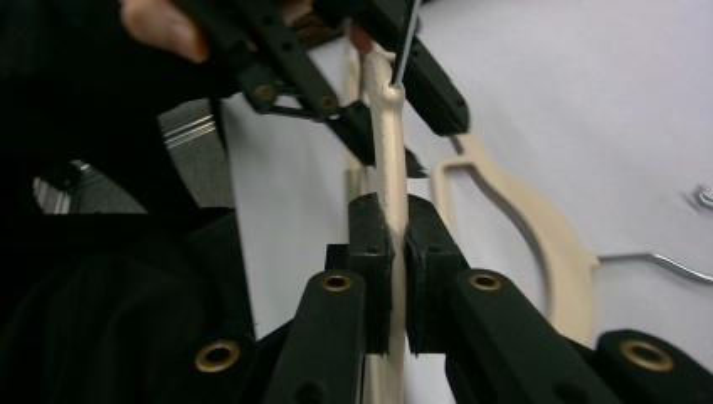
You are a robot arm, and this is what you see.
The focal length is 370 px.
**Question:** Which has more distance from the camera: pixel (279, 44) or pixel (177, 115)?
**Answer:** Pixel (177, 115)

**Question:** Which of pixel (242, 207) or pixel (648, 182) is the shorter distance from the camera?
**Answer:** Pixel (648, 182)

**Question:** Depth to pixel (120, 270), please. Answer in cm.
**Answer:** About 31.2 centimetres

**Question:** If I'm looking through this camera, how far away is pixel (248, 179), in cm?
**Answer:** About 27.9 centimetres

